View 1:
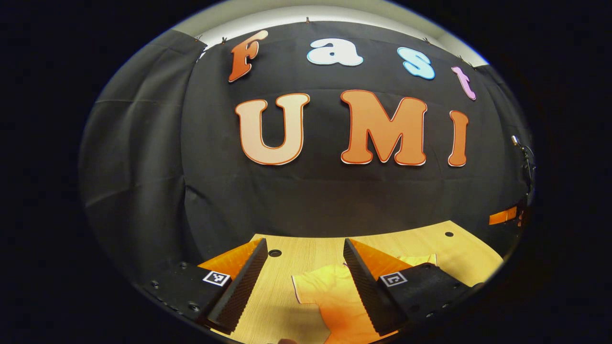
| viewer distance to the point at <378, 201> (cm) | 59.3 |
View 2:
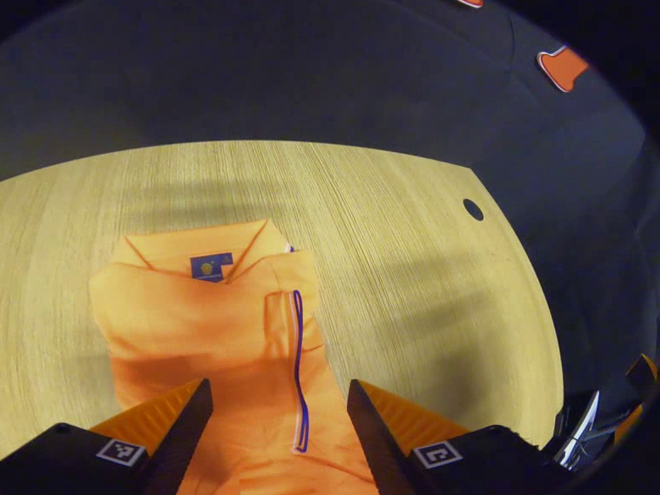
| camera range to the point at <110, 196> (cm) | 25.6 |
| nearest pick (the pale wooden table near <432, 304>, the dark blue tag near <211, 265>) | dark blue tag |
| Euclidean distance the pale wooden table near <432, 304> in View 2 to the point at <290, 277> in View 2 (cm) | 19.2 |
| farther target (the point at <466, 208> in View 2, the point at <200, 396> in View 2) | point at <466, 208> in View 2 |
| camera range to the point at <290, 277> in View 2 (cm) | 25.4 |
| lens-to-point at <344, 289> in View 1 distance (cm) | 34.3 |
